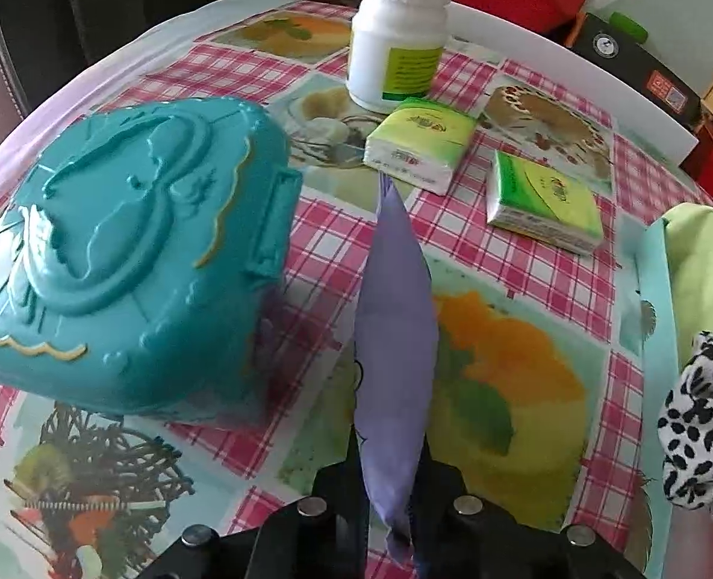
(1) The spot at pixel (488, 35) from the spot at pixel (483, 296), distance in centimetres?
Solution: 37.5 cm
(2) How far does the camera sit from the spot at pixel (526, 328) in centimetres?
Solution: 15.2 cm
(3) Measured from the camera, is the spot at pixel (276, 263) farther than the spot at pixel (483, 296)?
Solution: no
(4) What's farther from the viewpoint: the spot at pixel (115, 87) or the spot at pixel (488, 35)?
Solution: the spot at pixel (488, 35)
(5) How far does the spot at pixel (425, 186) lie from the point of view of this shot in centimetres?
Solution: 18.9 cm
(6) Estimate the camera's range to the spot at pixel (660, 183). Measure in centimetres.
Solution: 24.6 cm
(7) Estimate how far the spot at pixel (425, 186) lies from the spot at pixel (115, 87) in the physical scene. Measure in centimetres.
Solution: 27.0 cm
